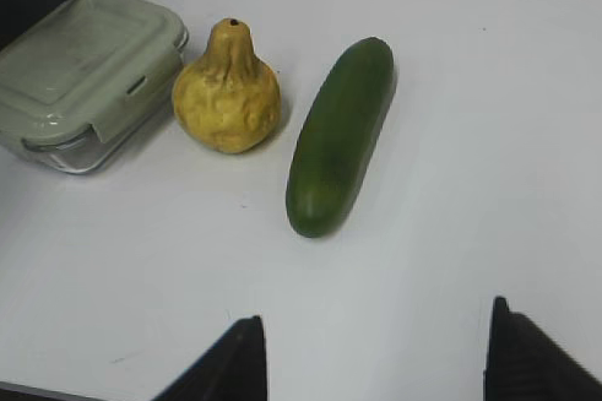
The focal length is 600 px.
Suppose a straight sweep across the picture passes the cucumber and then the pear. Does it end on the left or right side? Left.
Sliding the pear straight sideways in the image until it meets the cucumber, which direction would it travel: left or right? Right.
